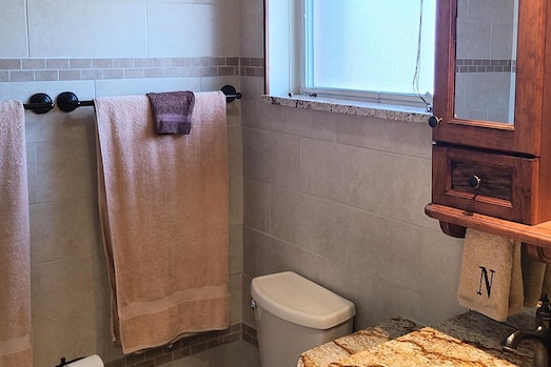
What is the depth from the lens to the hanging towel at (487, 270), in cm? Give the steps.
Edge pixels: (490, 234), (491, 319)
Actual size parallel to the image plane ≈ 19.3 cm
Apparent size = sqrt((491 - 490)^2 + (319 - 234)^2) = 85 px
Focal length ≈ 670 px
Depth = focal length * actual size / apparent size = 670 * 19.3 / 85 = 152.1 cm
